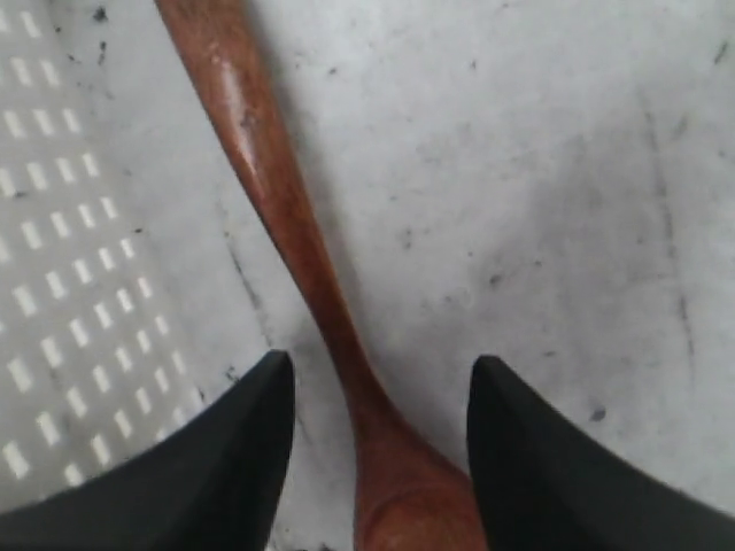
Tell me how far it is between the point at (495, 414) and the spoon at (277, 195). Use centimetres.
5.6 centimetres.
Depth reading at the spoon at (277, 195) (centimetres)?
10.7 centimetres.
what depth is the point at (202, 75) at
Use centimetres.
10.1 centimetres.
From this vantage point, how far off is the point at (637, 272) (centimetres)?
12.3 centimetres.
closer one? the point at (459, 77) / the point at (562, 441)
The point at (562, 441).
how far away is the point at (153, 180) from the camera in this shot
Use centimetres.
12.4 centimetres.
